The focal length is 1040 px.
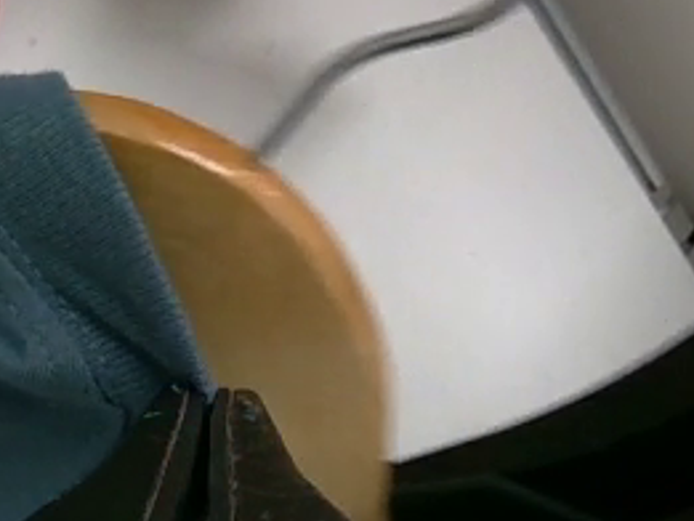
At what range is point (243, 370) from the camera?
0.155 metres

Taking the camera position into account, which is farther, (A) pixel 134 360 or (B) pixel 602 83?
(B) pixel 602 83

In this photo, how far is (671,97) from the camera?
70.0 cm

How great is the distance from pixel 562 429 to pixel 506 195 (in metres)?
0.425

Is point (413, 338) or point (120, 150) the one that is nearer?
point (120, 150)

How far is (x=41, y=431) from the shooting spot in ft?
0.492

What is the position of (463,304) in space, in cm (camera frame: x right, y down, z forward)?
(6.2, 2.4, 57.2)

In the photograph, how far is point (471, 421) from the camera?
0.560m

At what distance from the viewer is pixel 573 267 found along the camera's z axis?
2.063 feet

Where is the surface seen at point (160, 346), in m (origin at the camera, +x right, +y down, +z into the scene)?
(-0.026, 0.012, 0.144)

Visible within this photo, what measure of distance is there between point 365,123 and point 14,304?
16.63 inches

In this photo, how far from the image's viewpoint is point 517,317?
1.949ft

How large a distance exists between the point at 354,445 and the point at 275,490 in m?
0.065

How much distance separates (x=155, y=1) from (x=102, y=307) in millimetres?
374

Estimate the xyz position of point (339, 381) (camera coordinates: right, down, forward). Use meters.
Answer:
(-0.001, 0.018, 0.158)

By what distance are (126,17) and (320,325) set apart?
36.2cm

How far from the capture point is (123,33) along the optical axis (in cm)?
47.7

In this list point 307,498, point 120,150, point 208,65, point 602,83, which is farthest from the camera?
point 602,83

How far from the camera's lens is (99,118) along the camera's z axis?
14.4 centimetres

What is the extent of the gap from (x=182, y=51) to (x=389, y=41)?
0.131 meters

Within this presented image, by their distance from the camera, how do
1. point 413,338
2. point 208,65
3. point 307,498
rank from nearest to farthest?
point 307,498
point 208,65
point 413,338

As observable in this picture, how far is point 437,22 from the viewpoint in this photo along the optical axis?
599mm
